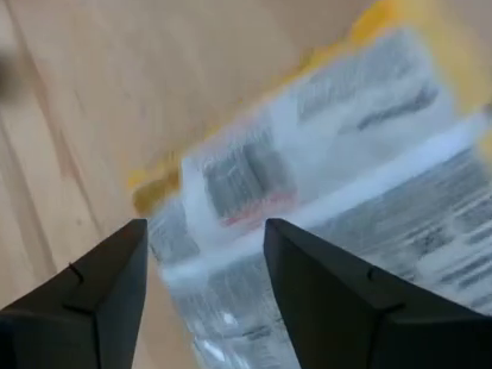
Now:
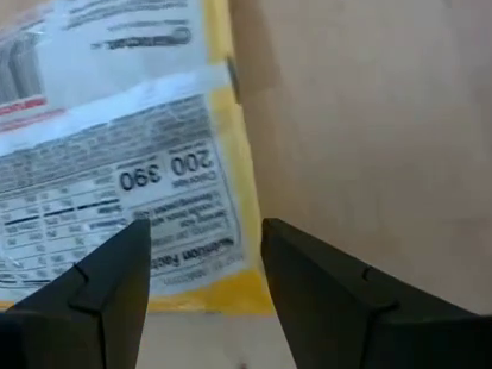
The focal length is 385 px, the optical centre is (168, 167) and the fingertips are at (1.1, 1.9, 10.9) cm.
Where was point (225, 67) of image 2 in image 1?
[483, 115]
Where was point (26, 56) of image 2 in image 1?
[266, 155]
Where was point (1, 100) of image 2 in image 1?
[247, 202]
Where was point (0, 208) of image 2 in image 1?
[266, 306]
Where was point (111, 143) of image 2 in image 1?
[388, 216]
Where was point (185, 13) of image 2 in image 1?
[421, 77]
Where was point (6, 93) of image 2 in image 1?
[252, 194]
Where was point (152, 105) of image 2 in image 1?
[422, 170]
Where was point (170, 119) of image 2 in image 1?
[447, 178]
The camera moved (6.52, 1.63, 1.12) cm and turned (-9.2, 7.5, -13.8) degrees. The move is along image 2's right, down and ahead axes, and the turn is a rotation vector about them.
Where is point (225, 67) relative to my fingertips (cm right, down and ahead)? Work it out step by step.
Match in image 1: (483, 115)
Lens distortion: small
Without the rotation = (483, 115) rotated by (9.2, -7.5, 13.8) degrees = (422, 125)
Parallax in x = 422 - 225 = 197 px
Pixels from centre = 422 - 168 = 254 px
Depth = (focal length · move right - pixels from centre · move ahead) / parallax = (385 · 6.52 - 254 · 1.12) / 197 = (2510.2 - 284.48) / 197 = 2225.72 / 197 = 11.3 cm
Right of the camera = (x - centre x) · depth / focal length = (225 - 168) · 11.3 / 385 = 1.7 cm
Down from the camera = (y - centre y) · depth / focal length = (67 - 167) · 11.3 / 385 = -2.9 cm
From the fingertips = (right, down, depth) - fingertips = (1.7, -2.9, 11.3) - (1.1, 1.9, 10.9) = (0.6, -4.8, 0.4) cm
Between the fingers? no
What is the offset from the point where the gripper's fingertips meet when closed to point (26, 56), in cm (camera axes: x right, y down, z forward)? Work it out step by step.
Match in image 1: (266, 155)
Lens distortion: small
Without the rotation = (266, 155) rotated by (9.2, -7.5, 13.8) degrees = (222, 112)
Parallax in x = 222 - 26 = 196 px
Pixels from centre = 222 - 168 = 54 px
Depth = (focal length · move right - pixels from centre · move ahead) / parallax = (385 · 6.52 - 54 · 1.12) / 196 = (2510.2 - 60.48) / 196 = 2449.72 / 196 = 12.5 cm
Right of the camera = (x - centre x) · depth / focal length = (26 - 168) · 12.5 / 385 = -4.6 cm
Down from the camera = (y - centre y) · depth / focal length = (56 - 167) · 12.5 / 385 = -3.6 cm
From the fingertips = (right, down, depth) - fingertips = (-4.6, -3.6, 12.5) - (1.1, 1.9, 10.9) = (-5.7, -5.5, 1.6) cm
Between the fingers? no
